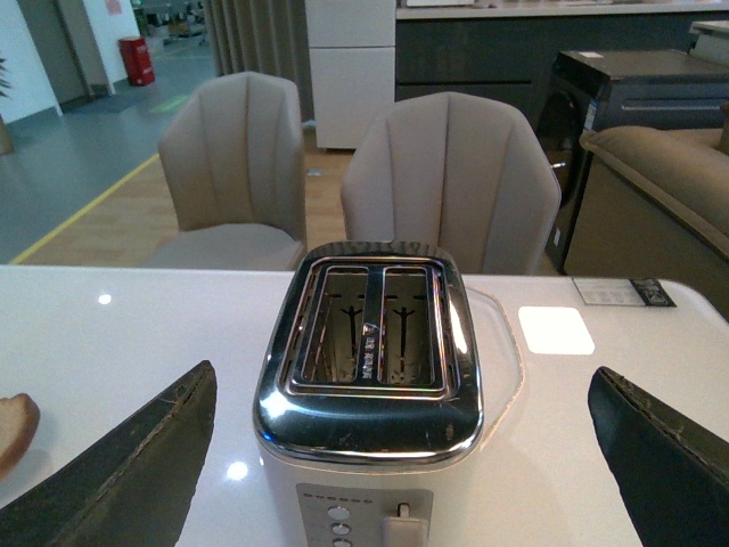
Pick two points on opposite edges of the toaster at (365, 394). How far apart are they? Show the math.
Physical span ≈ 15.1 cm
Edges: (255, 394), (481, 394)
Span in the image = 481 − 255 = 226 px
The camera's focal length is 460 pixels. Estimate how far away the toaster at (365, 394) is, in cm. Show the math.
Depth = focal length × physical span ÷ span in the image = 460 × 15.1 ÷ 226 = 30.7 cm
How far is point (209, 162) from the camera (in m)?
1.443
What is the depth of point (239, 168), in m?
1.444
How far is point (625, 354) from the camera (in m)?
0.596
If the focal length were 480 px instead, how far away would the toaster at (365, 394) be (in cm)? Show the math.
Depth = focal length × physical span ÷ span in the image = 480 × 15.1 ÷ 226 = 32.1 cm
